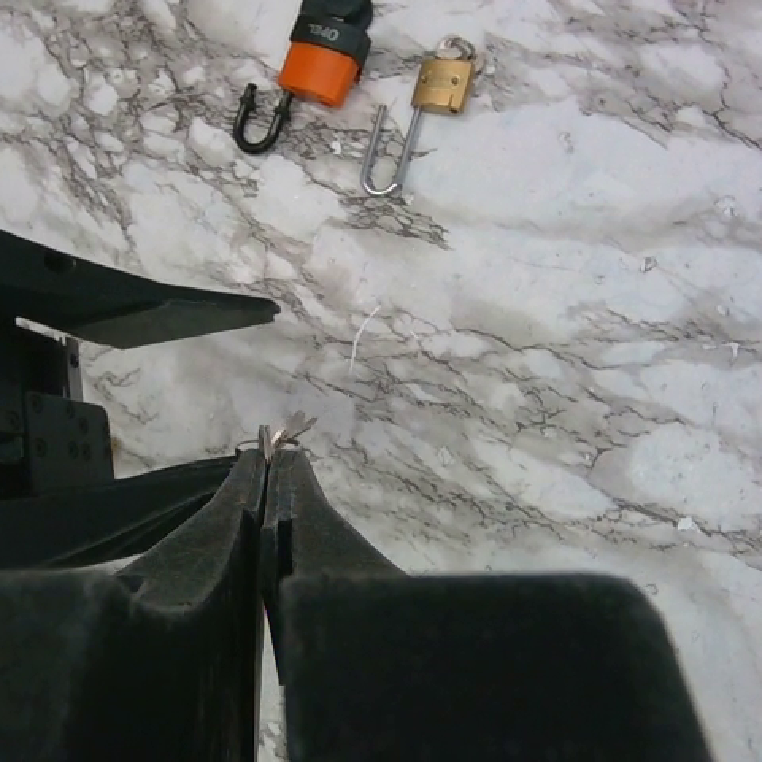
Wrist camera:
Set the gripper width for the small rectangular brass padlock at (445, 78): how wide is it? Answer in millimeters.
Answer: 30 millimeters.
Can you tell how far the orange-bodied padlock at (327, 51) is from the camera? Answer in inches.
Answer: 14.0 inches.
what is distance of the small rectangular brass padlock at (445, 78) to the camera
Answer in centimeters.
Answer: 34.3 centimeters.
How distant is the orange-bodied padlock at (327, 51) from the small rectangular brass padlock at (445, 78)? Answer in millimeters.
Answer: 69 millimeters.
